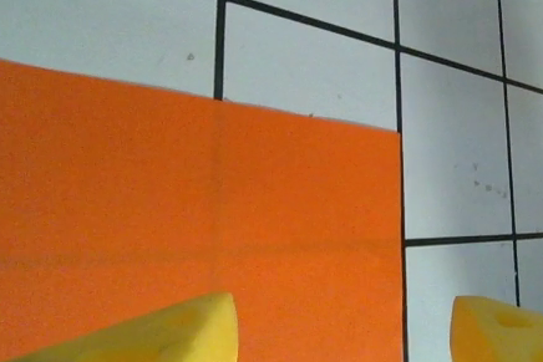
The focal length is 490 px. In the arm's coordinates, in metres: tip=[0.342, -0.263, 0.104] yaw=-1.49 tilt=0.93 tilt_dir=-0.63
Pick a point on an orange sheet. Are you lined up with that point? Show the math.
Orange sheet: at (103, 202)
Where the gripper would land if it went straight down: (154, 282)
Gap right in the image ≈ -0.018 m
Gap up in the image ≈ 0.026 m
Image right, in the arm's axes = (cos(yaw), sin(yaw)) = (cos(-1.49), sin(-1.49)) = (0.081, -0.997)
Image up, in the arm's axes = (-sin(yaw), cos(yaw)) = (0.997, 0.081)
Move = gap right × image right + gap up × image up = -0.018 × (0.081, -0.997) + 0.026 × (0.997, 0.081) = (0.024, 0.020) m
Goal = tip + move = (0.342, -0.263) + (0.024, 0.020) = (0.366, -0.243) m
Distance to move = √(0.024² + 0.020²) = 0.031 m
Lined up (within 0.02 m)? 0.031 ≥ 0.02, so no
